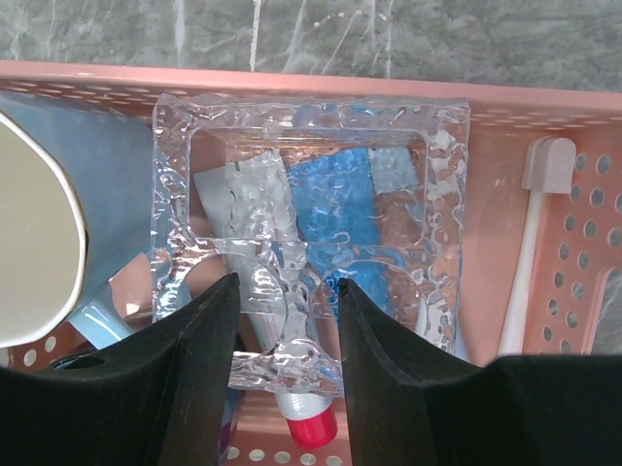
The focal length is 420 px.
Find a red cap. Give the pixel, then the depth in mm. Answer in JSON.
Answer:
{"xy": [310, 425], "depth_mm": 229}

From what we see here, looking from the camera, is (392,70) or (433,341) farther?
(392,70)

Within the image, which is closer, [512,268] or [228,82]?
[228,82]

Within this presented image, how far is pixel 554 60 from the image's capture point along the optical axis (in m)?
0.215

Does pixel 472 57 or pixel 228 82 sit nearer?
pixel 228 82

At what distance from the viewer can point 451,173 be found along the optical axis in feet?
0.461

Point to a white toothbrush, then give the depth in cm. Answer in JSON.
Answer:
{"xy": [529, 243], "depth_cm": 22.7}

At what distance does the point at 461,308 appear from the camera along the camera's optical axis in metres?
0.237

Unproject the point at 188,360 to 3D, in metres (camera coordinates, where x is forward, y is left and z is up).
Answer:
(0.082, 0.024, -0.025)

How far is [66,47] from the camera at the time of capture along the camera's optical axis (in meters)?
0.220

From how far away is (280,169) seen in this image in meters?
0.221

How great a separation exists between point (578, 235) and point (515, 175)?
43 mm

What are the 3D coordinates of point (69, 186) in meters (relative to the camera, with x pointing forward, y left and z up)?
(0.116, 0.068, 0.013)

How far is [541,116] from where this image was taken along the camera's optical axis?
0.161m

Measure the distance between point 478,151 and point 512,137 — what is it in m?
0.018

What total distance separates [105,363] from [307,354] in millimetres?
87

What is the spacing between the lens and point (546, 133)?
0.704 feet

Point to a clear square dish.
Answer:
(310,127)

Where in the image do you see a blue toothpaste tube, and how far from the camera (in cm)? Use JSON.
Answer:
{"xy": [338, 209], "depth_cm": 21.5}

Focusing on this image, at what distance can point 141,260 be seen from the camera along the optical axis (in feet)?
0.791

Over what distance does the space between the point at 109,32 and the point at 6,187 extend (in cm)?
11.7
